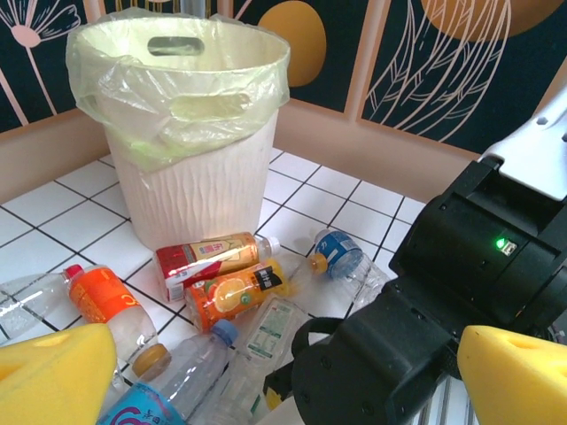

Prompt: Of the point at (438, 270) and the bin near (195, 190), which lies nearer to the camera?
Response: the point at (438, 270)

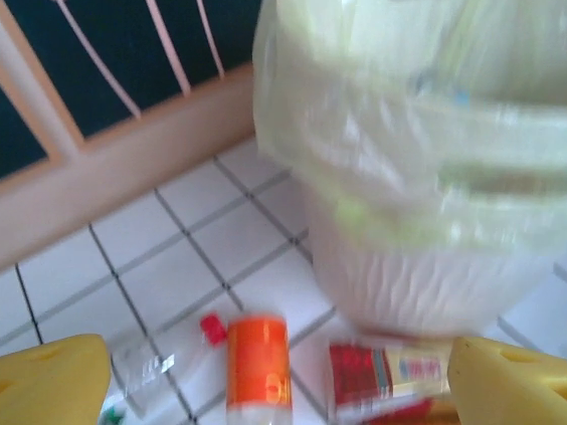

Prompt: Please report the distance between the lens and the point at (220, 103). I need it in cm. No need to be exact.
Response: 57 centimetres

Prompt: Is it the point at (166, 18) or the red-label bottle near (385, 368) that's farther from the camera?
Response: the point at (166, 18)

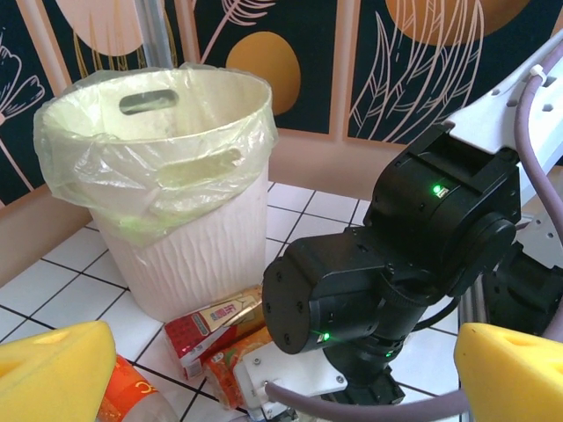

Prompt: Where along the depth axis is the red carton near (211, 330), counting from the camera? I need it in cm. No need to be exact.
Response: 42 centimetres

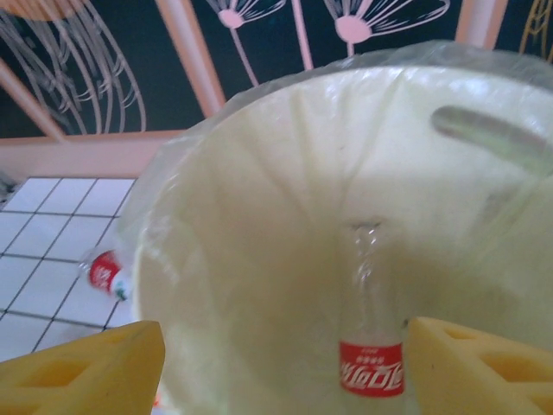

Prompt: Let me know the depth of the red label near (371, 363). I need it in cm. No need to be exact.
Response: 31 centimetres

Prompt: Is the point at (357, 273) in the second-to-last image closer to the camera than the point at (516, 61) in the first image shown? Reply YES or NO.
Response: YES

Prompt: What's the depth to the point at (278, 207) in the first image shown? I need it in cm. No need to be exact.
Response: 68 centimetres

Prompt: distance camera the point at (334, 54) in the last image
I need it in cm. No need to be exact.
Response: 43 centimetres

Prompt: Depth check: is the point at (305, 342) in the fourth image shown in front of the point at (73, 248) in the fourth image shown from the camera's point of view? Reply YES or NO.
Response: YES

